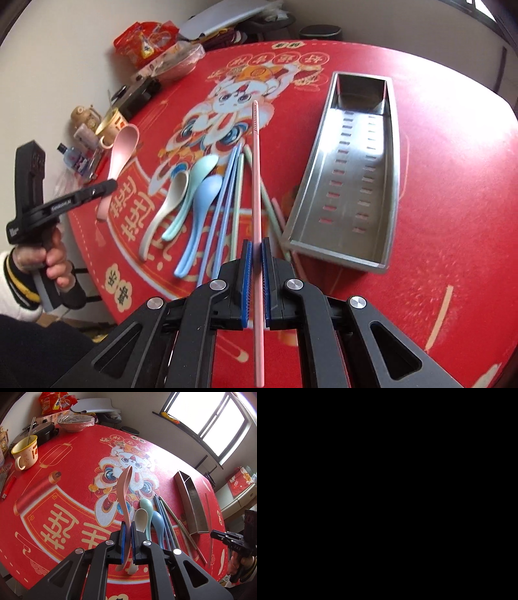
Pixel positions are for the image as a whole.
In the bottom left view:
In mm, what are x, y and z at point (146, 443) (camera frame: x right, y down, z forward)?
(108, -326, 512)

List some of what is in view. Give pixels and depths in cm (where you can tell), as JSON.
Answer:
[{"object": "steel tray", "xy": [191, 504], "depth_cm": 28.2}, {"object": "cream mug", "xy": [26, 454]}, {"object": "mint spoon", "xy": [147, 506], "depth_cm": 24.0}, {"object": "blue spoon", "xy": [158, 520], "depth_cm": 23.0}, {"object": "pink spoon", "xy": [124, 491]}, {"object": "cream spoon", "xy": [141, 520], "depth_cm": 21.7}]

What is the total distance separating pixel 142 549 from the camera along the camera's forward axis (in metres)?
0.07

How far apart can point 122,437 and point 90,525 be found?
0.47 meters

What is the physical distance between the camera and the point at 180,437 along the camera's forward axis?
3.277 ft

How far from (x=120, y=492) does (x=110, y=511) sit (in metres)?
0.11

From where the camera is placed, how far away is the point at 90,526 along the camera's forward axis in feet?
0.61

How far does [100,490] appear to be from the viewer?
0.785 feet

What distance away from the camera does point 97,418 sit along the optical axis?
0.69 metres

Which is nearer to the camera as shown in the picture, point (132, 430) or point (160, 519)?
point (160, 519)

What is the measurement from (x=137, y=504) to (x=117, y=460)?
0.17 meters

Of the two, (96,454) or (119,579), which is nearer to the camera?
(119,579)

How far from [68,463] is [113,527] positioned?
0.23 meters

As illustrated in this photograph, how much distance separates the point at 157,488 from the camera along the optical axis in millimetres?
320

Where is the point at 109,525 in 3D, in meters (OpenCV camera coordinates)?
(-0.039, 0.057, 0.202)

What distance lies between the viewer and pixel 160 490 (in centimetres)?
31.9

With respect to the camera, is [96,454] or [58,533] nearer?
[58,533]

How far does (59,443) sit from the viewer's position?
0.28m
